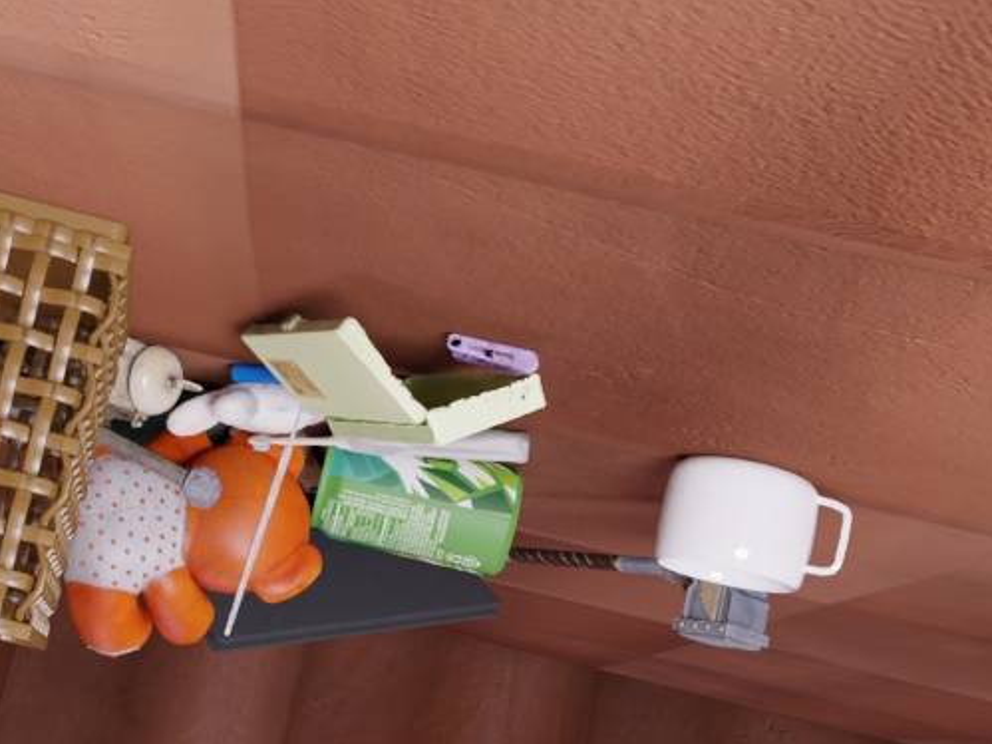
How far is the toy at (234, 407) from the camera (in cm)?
123.7
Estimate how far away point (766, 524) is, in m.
1.106
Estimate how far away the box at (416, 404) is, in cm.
100.7
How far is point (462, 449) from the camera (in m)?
1.198
